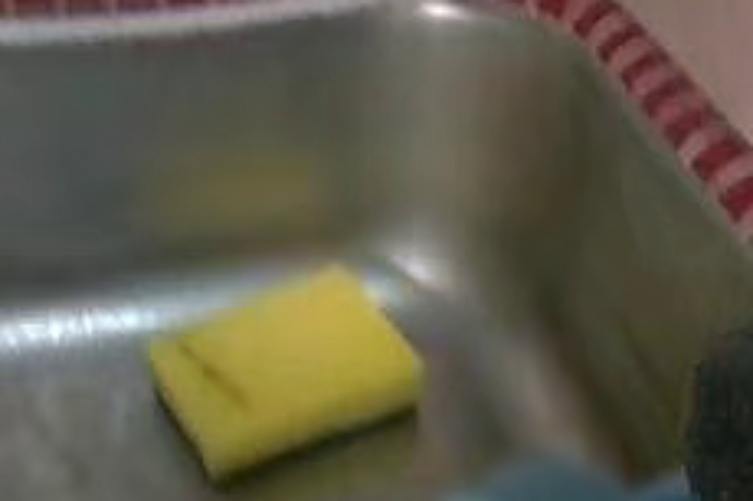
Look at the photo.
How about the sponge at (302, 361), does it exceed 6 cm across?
Yes.

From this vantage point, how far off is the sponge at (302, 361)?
534 mm.

